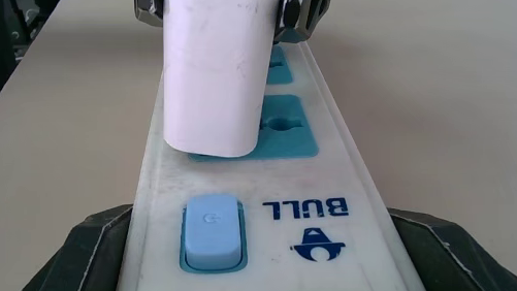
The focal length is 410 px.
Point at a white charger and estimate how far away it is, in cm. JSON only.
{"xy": [213, 46], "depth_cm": 7.9}
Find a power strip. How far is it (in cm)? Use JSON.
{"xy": [312, 243], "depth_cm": 7.7}
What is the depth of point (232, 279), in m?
0.073
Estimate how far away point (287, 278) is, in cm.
7.2
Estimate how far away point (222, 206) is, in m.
0.081
